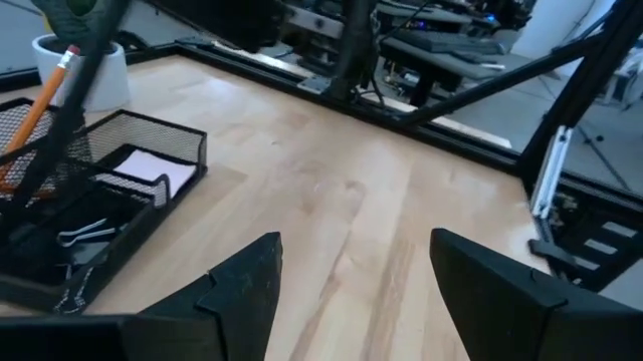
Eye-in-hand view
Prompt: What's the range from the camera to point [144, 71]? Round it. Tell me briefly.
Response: Seen from the camera, point [144, 71] lies at a depth of 23 inches.

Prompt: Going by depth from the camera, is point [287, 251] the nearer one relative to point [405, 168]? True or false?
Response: true

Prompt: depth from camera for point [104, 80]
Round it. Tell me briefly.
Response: From the viewpoint of this photo, point [104, 80] is 17 inches away.

